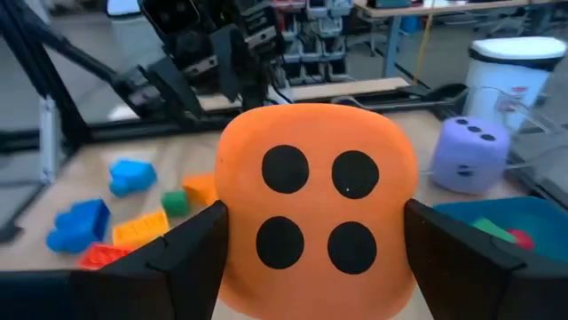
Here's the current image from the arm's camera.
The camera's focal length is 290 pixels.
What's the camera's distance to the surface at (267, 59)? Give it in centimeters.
In camera coordinates, the surface at (267, 59) has a depth of 32.2 cm.
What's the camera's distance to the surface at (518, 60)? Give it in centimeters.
In camera coordinates, the surface at (518, 60) has a depth of 153.4 cm.
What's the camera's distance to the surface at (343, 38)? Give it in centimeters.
In camera coordinates, the surface at (343, 38) has a depth of 203.7 cm.
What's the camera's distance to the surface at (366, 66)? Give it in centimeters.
In camera coordinates, the surface at (366, 66) has a depth of 322.9 cm.
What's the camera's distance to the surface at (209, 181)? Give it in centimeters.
In camera coordinates, the surface at (209, 181) has a depth of 41.1 cm.
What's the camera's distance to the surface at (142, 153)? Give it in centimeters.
In camera coordinates, the surface at (142, 153) has a depth of 54.7 cm.
